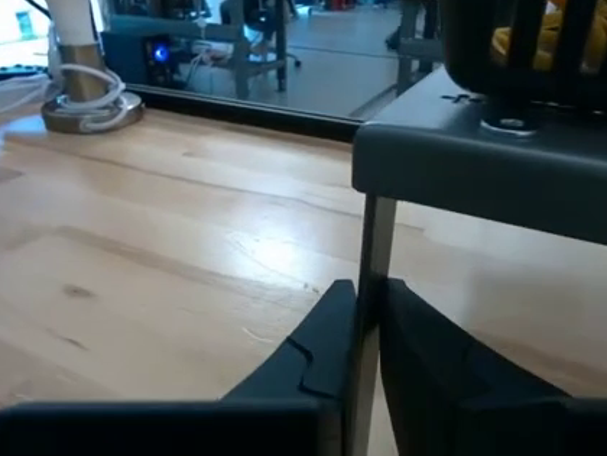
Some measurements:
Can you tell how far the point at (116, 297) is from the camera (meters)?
Roughly 0.274 m.

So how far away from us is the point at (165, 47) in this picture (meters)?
I'd estimate 3.165 m.

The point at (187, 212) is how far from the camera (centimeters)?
Looks like 35.5 cm.

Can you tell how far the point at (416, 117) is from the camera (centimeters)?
The point at (416, 117) sits about 8.0 cm away.

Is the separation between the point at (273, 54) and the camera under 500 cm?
Yes

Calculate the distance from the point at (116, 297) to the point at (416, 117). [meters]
Around 0.238 m.

